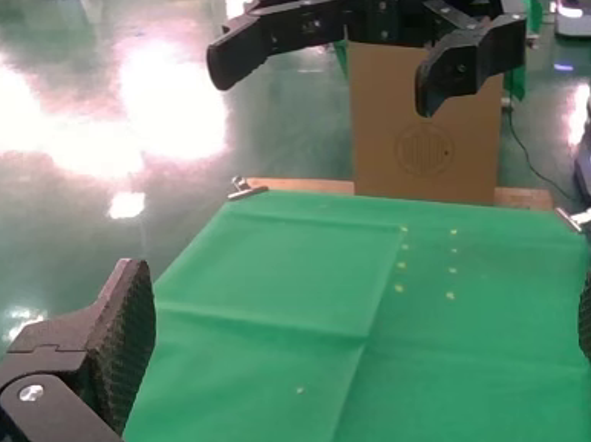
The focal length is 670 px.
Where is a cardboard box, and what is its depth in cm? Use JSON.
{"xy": [423, 158], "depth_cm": 184.0}
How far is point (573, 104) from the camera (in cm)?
314.1
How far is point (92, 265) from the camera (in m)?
2.374
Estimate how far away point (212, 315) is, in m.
0.896
